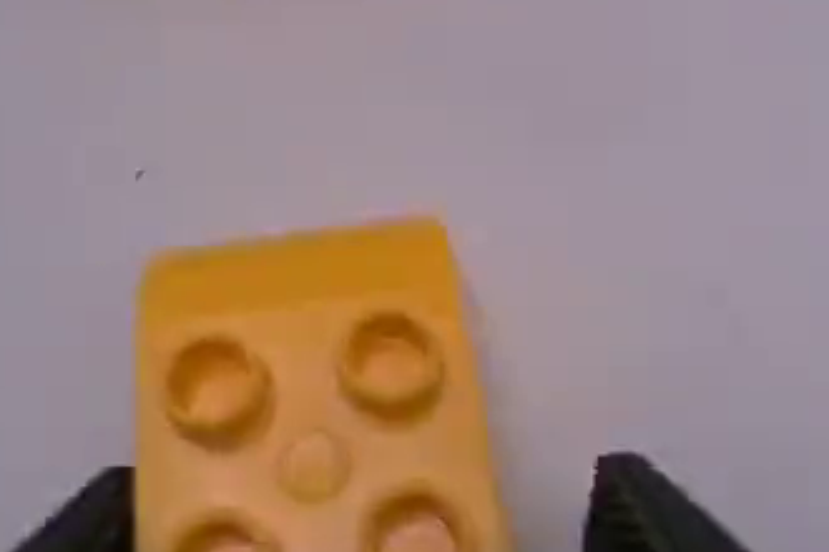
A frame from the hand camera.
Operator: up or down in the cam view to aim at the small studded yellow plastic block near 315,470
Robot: up
